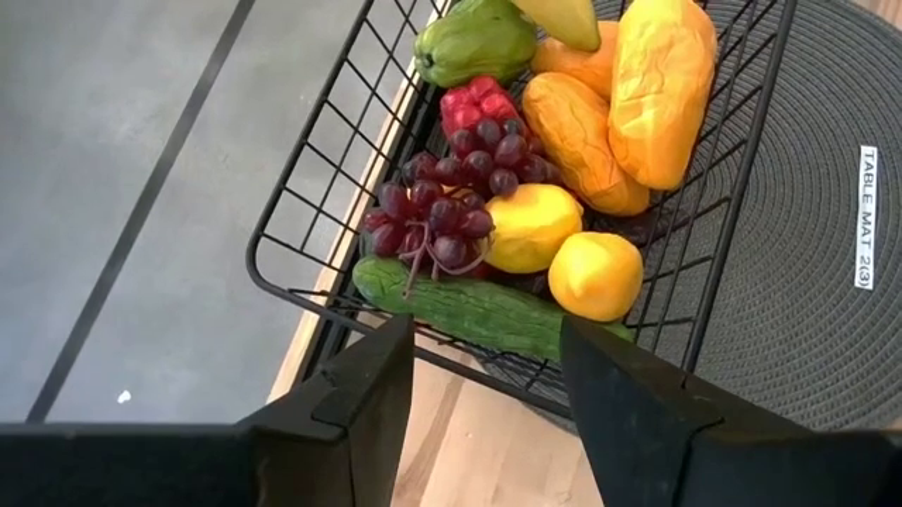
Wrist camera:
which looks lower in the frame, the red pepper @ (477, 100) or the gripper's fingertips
In the frame, the gripper's fingertips appear lower than the red pepper @ (477, 100).
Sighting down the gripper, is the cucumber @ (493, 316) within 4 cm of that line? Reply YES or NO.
NO.
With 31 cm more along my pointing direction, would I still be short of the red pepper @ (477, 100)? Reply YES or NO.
NO.
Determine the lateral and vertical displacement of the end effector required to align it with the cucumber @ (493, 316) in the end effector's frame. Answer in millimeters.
In the gripper's frame, pointing the fingers straight at the cucumber @ (493, 316) calls for a shift of 13 mm to the right and 68 mm down.
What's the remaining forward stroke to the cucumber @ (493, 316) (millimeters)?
Estimated 143 mm.
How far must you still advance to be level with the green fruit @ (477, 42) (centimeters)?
23.9 cm ahead.
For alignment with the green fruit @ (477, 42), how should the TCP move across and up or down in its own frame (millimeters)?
Go 4 mm to the right and 87 mm up.
